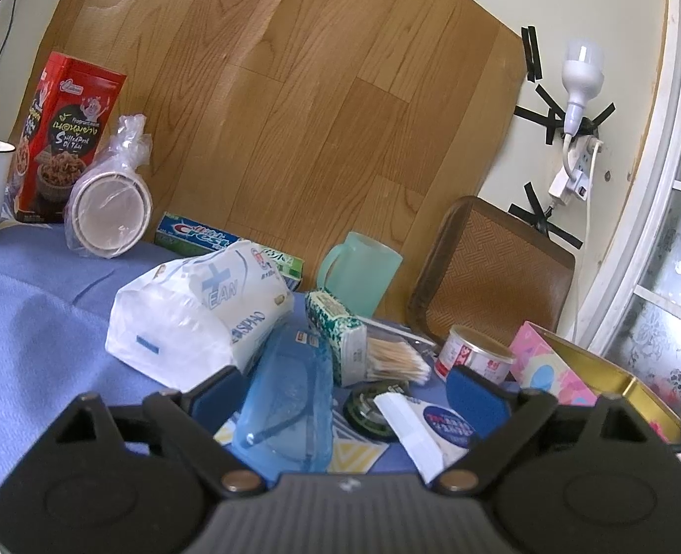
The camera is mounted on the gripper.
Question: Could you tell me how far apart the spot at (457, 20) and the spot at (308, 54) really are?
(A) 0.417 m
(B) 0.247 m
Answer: B

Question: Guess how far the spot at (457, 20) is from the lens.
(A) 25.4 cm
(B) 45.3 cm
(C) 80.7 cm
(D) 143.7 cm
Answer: B

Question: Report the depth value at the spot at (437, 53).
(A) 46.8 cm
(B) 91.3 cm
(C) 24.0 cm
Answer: A

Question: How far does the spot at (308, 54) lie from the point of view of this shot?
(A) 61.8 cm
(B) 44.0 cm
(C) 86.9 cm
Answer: B

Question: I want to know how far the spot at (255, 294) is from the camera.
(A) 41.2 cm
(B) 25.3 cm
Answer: B

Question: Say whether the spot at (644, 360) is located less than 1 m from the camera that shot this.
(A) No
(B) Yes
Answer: B

